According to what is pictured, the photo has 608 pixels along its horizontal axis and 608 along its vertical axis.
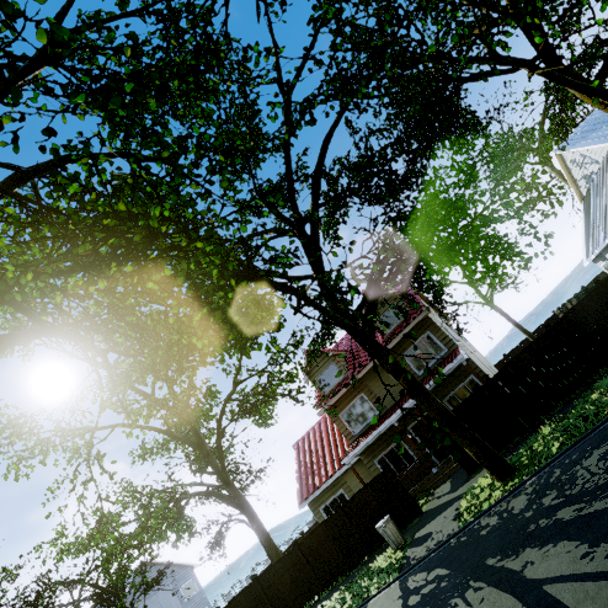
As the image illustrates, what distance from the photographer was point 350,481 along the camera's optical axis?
2285cm

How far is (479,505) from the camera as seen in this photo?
11217mm

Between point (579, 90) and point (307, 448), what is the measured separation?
2327 cm

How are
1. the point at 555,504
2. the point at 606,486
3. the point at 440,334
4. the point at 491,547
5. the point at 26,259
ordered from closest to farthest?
the point at 606,486
the point at 555,504
the point at 491,547
the point at 26,259
the point at 440,334

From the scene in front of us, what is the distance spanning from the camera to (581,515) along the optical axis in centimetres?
649

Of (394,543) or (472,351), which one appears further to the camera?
(472,351)

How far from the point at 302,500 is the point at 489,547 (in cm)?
1722

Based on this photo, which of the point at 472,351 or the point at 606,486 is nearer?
the point at 606,486

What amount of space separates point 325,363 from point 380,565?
1104cm

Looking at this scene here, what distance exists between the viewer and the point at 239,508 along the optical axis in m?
22.7

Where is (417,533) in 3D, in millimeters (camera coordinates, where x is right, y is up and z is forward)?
(3830, -7667, 13442)

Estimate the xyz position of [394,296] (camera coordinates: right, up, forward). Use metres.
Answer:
(5.01, 0.47, 21.62)

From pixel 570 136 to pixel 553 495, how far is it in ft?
84.0

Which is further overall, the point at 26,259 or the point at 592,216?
the point at 592,216

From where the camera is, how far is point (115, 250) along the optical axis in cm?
776

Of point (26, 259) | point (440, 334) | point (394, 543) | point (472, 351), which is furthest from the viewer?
point (472, 351)

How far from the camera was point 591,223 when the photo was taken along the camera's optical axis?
25375 millimetres

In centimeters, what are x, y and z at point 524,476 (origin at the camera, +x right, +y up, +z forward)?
(578, -450, 1038)

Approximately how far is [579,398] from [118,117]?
14.5 metres

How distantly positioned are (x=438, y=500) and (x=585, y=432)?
7181mm

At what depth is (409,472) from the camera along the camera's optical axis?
18.8m

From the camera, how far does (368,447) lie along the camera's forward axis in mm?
21605

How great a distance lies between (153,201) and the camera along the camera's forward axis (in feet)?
23.6
